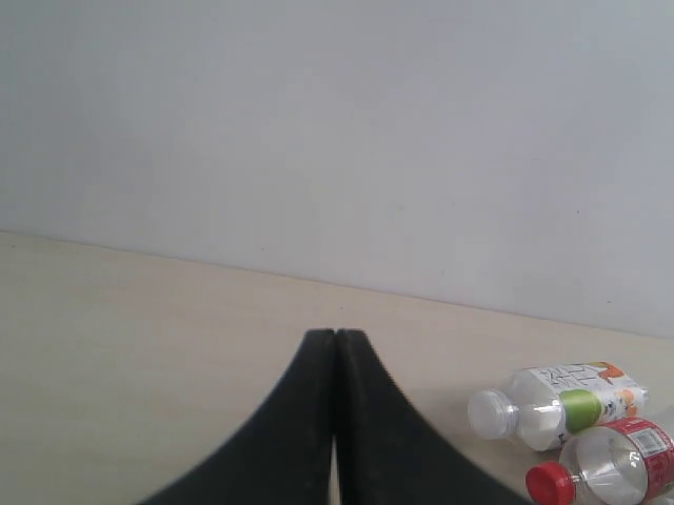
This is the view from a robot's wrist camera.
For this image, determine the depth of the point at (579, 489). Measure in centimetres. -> 37.5 cm, roughly.
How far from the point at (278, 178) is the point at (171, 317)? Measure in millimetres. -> Somewhere around 217 mm.
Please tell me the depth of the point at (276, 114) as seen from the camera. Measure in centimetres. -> That's 63.4 cm.
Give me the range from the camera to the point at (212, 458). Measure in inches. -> The point at (212, 458) sits about 2.7 in away.
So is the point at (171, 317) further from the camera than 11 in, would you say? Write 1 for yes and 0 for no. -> 1
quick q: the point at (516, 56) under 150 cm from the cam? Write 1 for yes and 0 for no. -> 1
